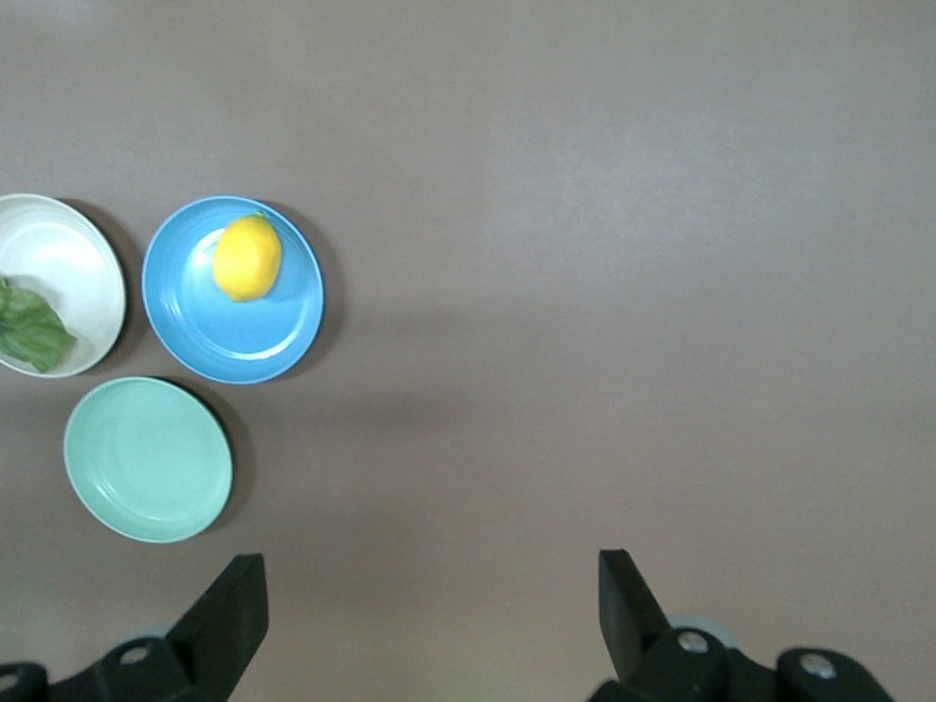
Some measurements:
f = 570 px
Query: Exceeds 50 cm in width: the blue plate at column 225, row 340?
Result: no
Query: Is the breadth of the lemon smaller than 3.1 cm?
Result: no
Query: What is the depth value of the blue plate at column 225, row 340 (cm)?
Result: approx. 62.2 cm
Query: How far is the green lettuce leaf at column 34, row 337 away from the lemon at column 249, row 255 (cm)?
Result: approx. 28.0 cm
